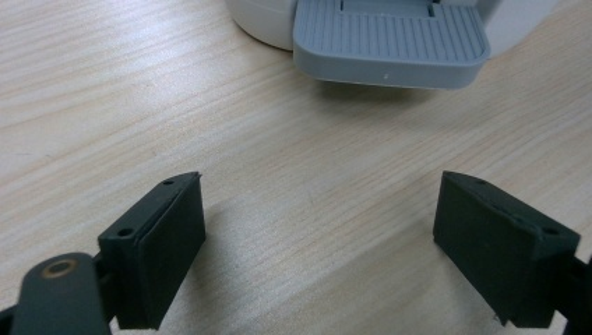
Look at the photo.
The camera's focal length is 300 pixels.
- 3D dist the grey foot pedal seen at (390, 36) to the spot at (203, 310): 4.4 inches.
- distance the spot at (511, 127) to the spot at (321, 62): 3.8 inches.
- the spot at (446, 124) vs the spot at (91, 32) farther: The spot at (91, 32).
